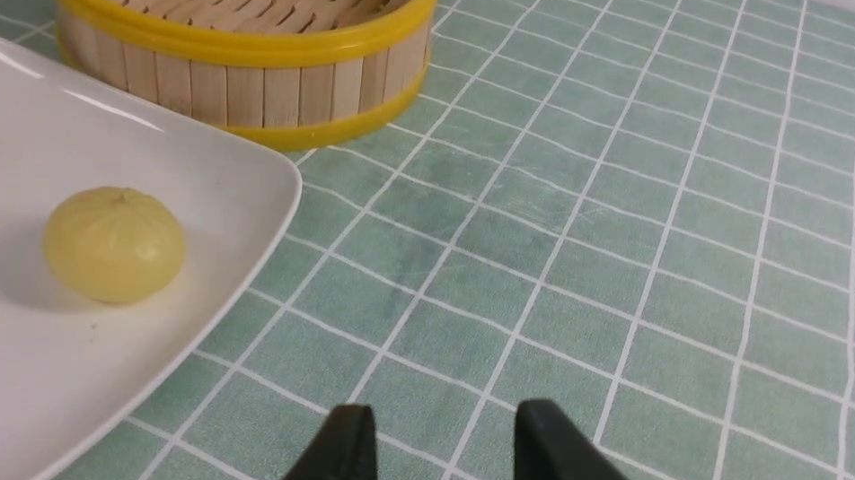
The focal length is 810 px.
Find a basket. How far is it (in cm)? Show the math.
Pixel: (248, 16)
Opposite edges: (57, 32), (429, 32)
Apparent size = 429 − 57 = 372 px
Actual size ≈ 20.5 cm
Depth = focal length × actual size / apparent size = 810 × 20.5 / 372 = 44.6 cm
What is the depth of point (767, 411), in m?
0.357
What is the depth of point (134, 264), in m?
0.326
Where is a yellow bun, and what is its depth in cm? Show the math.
Pixel: (112, 234)
Opposite edges: (114, 187), (114, 303)
Apparent size = 303 − 187 = 116 px
Actual size ≈ 4.8 cm
Depth = focal length × actual size / apparent size = 810 × 4.8 / 116 = 33.5 cm
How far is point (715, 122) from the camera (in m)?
0.529
